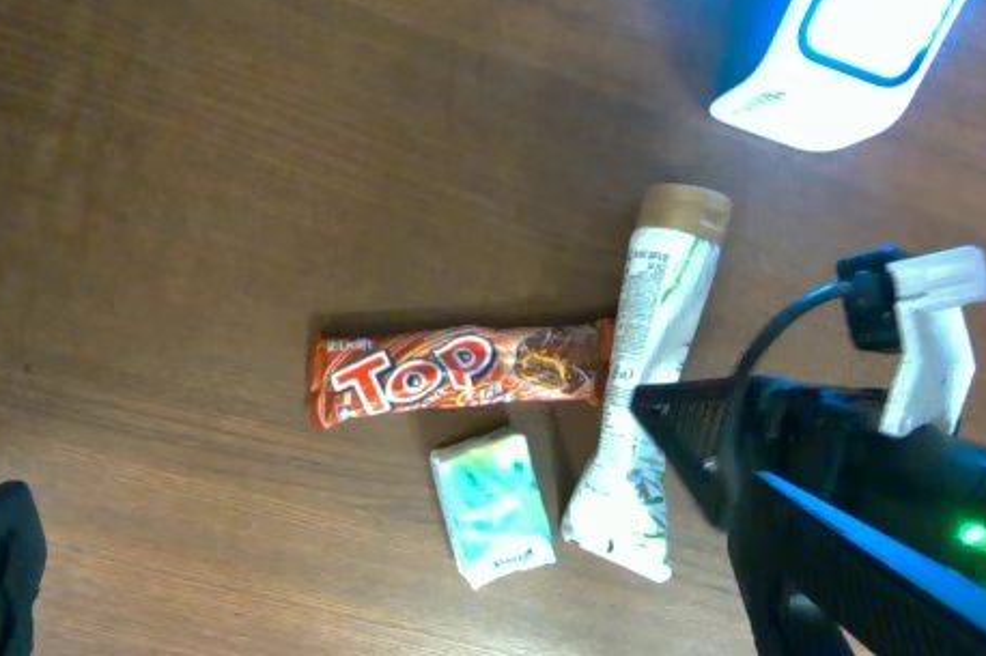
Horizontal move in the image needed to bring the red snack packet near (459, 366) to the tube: right.
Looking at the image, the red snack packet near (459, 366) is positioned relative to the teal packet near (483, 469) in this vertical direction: up.
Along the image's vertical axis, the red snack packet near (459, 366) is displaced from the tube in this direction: up.
